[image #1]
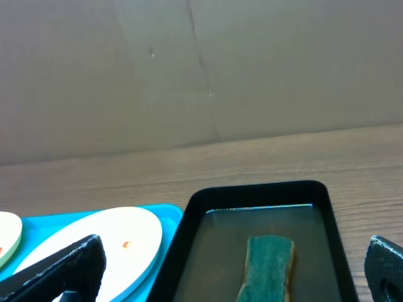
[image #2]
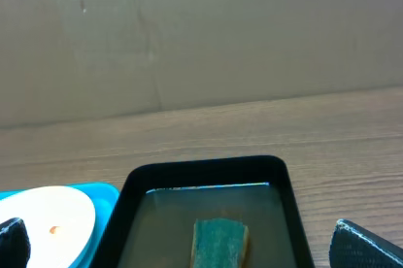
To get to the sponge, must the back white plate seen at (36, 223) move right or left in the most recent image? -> right
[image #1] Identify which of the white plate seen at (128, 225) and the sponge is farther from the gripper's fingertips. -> white plate
